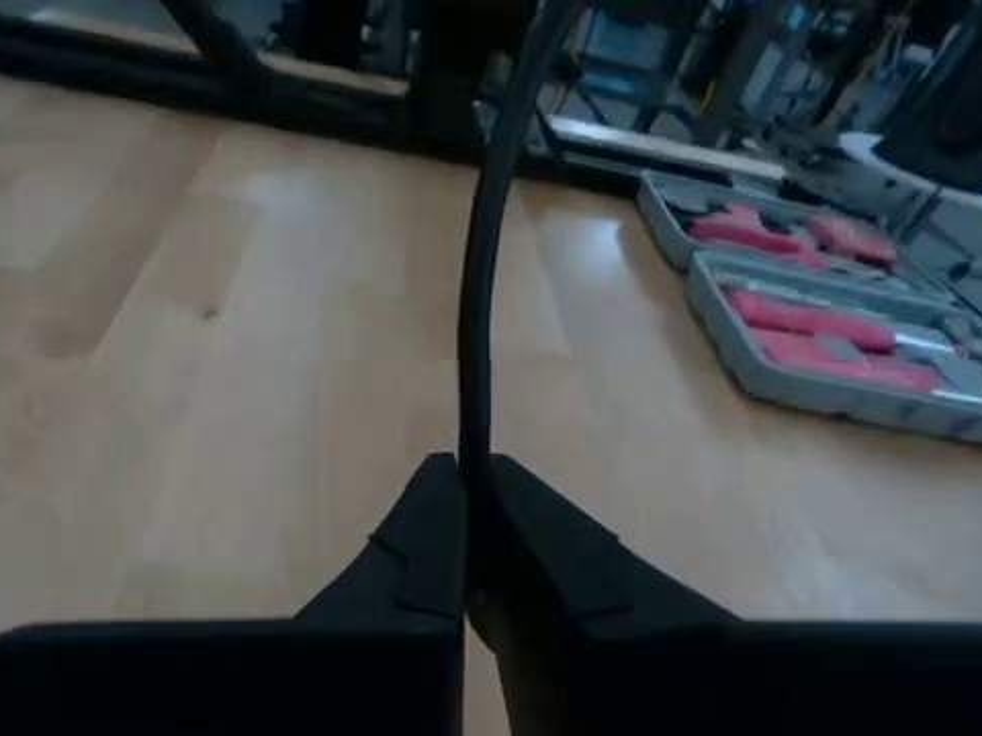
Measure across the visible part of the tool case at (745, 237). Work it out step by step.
Real span ≈ 21.6 cm
Edge pixels: (643, 216), (930, 275)
Span in pixels = √((930 - 643)² + (275 - 216)²) = 293 px
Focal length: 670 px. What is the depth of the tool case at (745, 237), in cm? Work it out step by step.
Distance from the camera = focal length · real span / span in pixels = 670 · 21.6 / 293 = 49.4 cm
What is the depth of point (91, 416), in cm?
23.9
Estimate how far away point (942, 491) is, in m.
0.31
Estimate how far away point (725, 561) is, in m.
0.25
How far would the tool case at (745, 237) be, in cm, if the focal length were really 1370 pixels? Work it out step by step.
Distance from the camera = focal length · real span / span in pixels = 1370 · 21.6 / 293 = 101.0 cm
